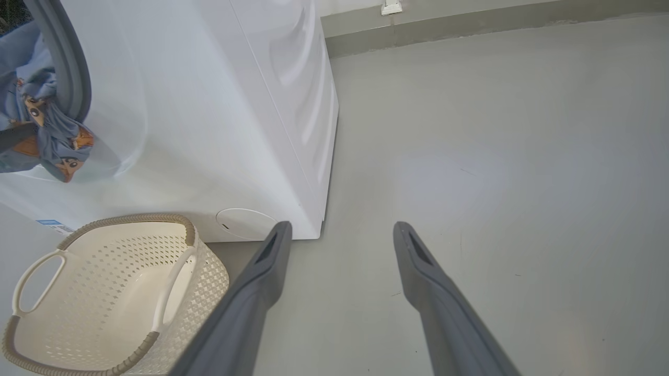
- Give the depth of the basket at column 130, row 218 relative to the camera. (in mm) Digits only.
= 397
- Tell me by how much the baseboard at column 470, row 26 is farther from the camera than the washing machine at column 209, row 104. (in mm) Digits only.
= 477
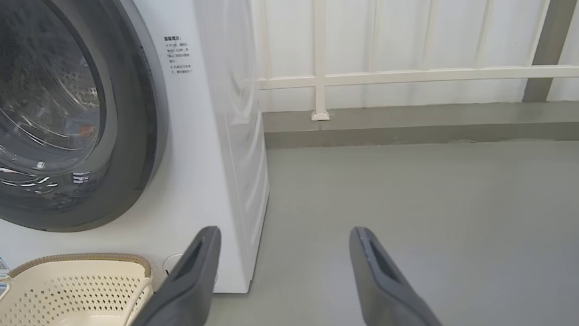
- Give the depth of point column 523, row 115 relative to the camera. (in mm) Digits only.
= 1086
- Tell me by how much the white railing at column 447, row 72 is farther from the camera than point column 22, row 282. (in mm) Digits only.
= 549
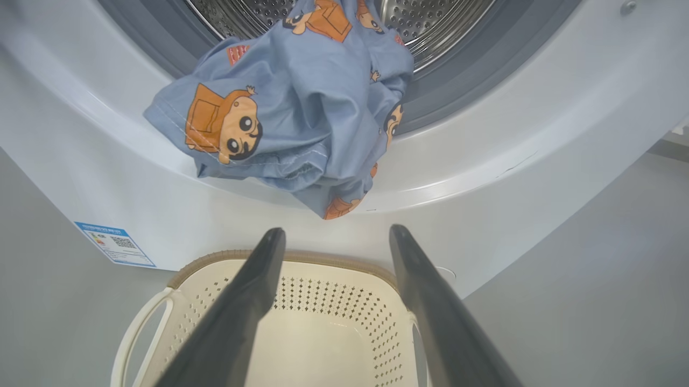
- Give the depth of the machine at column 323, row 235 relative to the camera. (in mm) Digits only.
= 316
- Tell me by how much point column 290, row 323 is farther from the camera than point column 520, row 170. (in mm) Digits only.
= 173
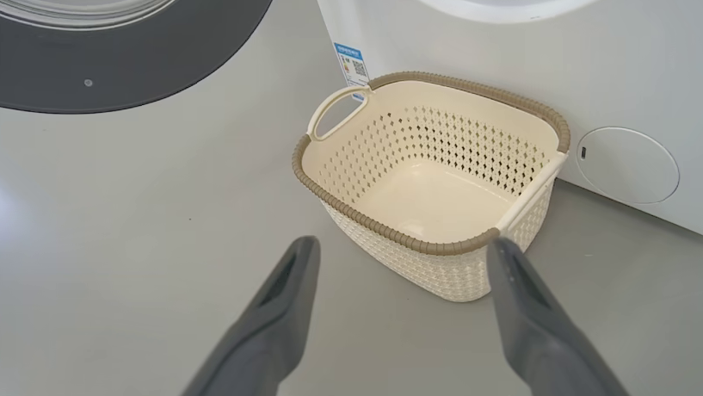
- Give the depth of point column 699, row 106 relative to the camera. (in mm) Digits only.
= 303
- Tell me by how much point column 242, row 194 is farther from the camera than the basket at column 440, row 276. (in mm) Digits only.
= 289
